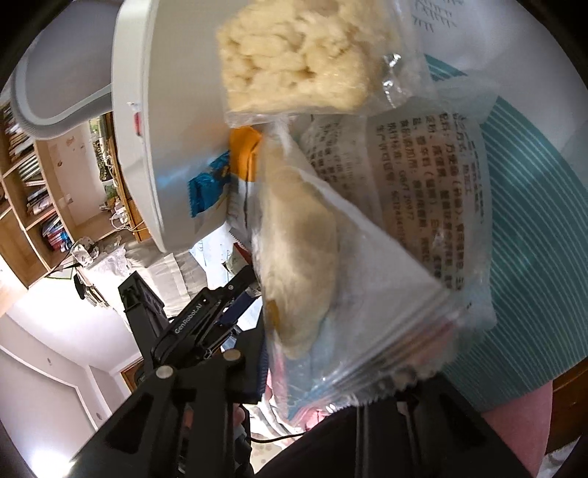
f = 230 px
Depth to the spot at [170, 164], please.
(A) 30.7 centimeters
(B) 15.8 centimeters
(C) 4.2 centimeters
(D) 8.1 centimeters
B
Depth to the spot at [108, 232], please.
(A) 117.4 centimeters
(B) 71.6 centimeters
A
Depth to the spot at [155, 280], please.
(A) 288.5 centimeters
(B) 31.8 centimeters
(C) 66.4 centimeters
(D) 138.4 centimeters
D
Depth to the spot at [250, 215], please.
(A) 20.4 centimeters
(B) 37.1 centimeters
A
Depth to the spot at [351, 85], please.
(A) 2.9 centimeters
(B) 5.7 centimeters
B
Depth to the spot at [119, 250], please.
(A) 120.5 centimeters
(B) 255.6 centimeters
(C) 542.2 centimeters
A
